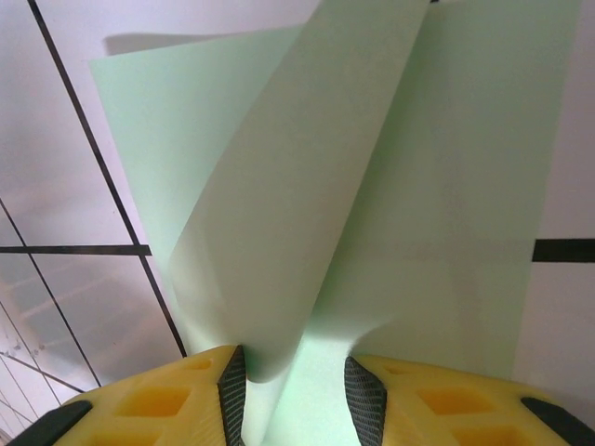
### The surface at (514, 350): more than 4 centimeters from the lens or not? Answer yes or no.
Yes

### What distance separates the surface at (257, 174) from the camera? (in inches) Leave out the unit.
3.1

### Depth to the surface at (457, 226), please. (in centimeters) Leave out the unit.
6.1

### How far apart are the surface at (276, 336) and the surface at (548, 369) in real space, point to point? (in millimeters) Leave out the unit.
61

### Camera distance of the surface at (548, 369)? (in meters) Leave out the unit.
0.063

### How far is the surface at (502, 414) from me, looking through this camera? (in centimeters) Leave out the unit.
5.9

